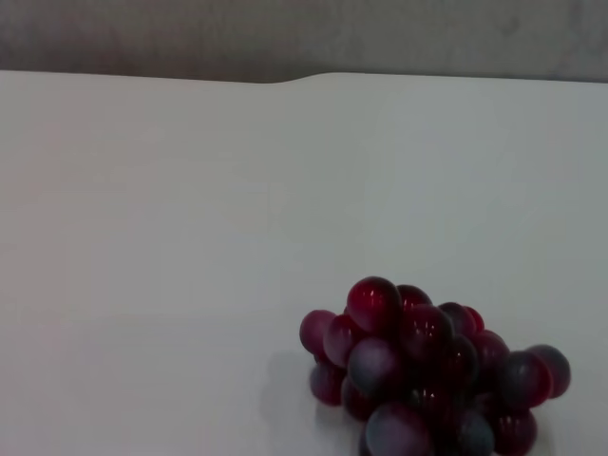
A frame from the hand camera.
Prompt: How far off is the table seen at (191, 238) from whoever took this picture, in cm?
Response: 31.1 cm.

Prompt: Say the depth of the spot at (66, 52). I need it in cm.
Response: 50.2 cm.

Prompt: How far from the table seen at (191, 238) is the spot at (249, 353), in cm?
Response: 8.5 cm.

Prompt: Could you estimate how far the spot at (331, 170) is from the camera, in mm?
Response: 357 mm.

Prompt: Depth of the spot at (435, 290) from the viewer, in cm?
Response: 28.0 cm.

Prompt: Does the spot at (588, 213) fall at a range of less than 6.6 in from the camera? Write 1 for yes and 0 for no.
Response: 0

